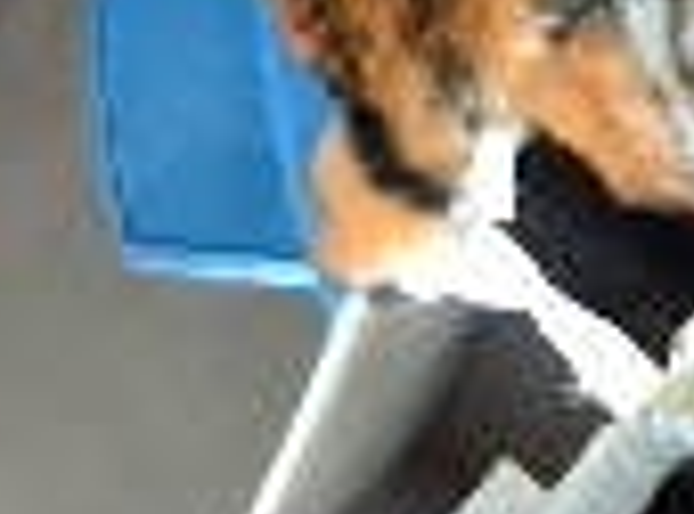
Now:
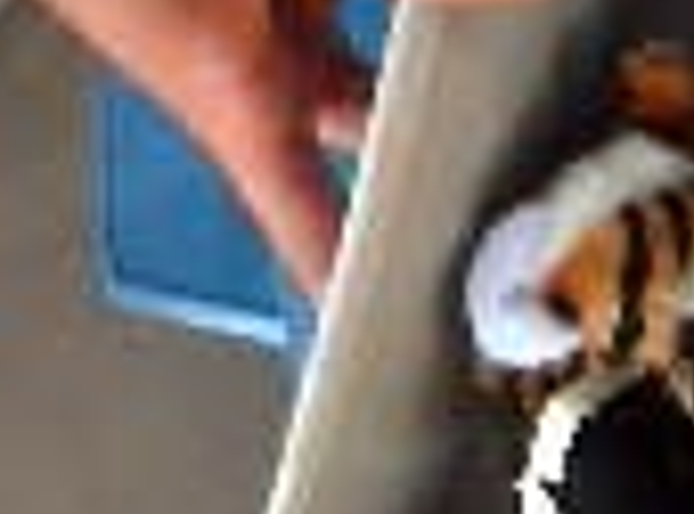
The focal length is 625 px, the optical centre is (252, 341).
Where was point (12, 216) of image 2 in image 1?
[21, 205]
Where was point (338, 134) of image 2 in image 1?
moved
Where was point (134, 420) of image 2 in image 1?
[168, 389]
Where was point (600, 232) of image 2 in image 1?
moved
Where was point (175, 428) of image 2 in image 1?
[209, 392]
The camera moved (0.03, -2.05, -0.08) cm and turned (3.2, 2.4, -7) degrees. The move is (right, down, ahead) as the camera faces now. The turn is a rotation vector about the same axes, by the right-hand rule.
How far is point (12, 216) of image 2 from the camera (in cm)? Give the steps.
In image 1: (21, 205)
Lens distortion: too large to triangulate
Depth ≈ 188.1 cm
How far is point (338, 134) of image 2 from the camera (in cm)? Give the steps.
In image 1: it moved, so can't triangulate
Depth ≈ 18.1 cm
